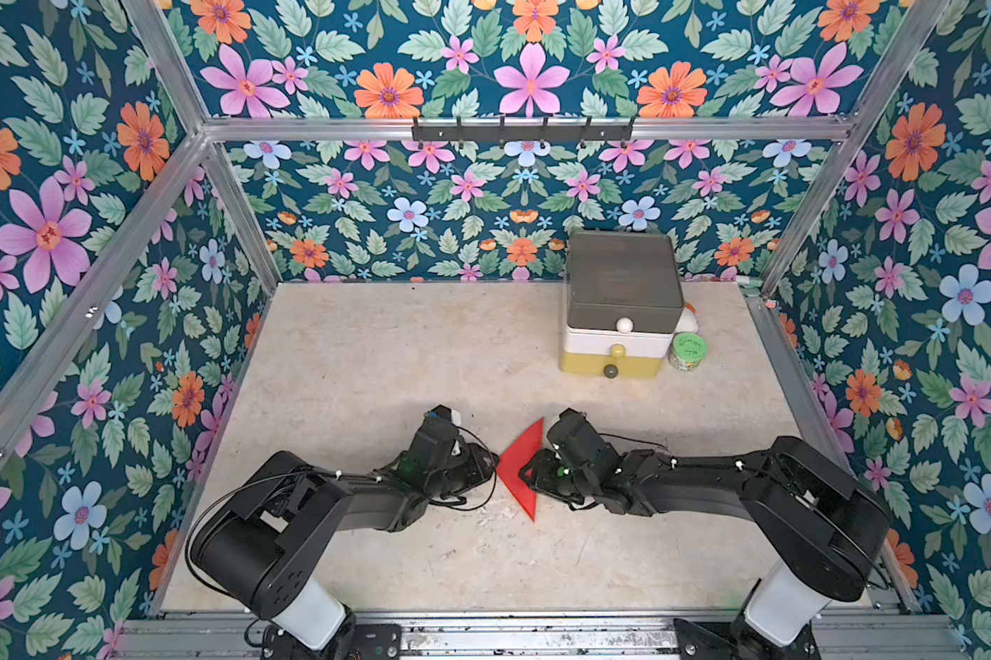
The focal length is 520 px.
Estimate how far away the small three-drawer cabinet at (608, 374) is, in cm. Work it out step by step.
Edges: (558, 369), (659, 379)
Actual span ≈ 20.6 cm
Apparent span = √((659 − 558)² + (379 − 369)²) = 101 px
Depth = focal length × actual span / apparent span = 520 × 20.6 / 101 = 106.1 cm
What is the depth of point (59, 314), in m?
0.656
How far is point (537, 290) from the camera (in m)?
1.213
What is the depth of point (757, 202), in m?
1.093
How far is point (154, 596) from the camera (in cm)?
84.5
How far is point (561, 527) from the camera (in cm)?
86.7
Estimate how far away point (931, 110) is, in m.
0.807
